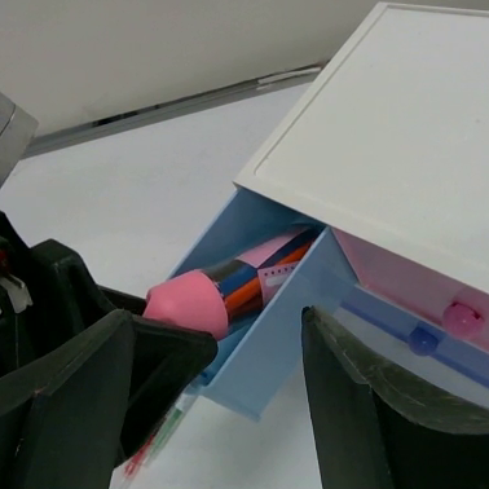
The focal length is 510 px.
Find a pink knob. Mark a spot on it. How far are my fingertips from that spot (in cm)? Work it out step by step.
Where the fingertips would meet: pixel (217, 318), depth ≈ 14.9 cm
Pink knob: pixel (463, 322), depth ≈ 25.4 cm
Ahead = object depth − fingertip depth = 25.4 − 14.9 = 10.5 cm
Right of the fingertips ≈ 11.9 cm
Down from the fingertips ≈ 1.6 cm
Total distance = √(ahead² + right² + down²) = √(10.5² + 11.9² + 1.6²) = 16.0 cm
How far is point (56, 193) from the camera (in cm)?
71.3
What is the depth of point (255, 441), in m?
0.398
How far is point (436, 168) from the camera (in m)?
0.266
